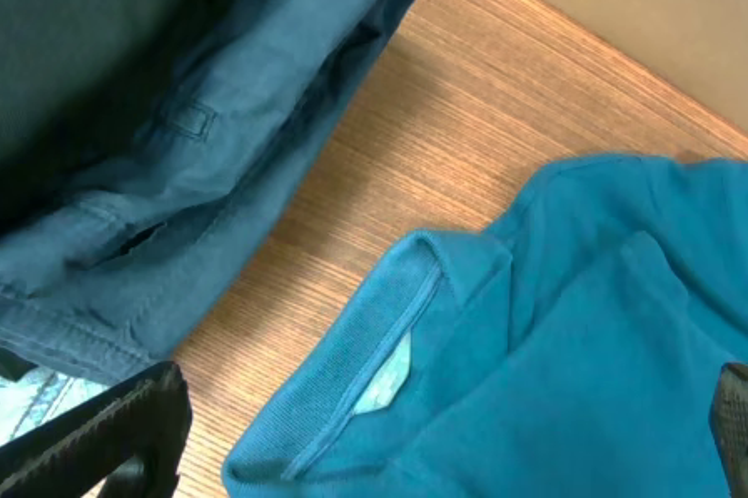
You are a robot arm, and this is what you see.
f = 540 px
The blue fabric near x=89, y=291, relative to the gripper: left side or right side?
A: right
B: left
B

Advance the TCP 0.19 m along its approach direction: would it remain short of the blue fabric near x=89, y=291?
A: Yes
B: No
B

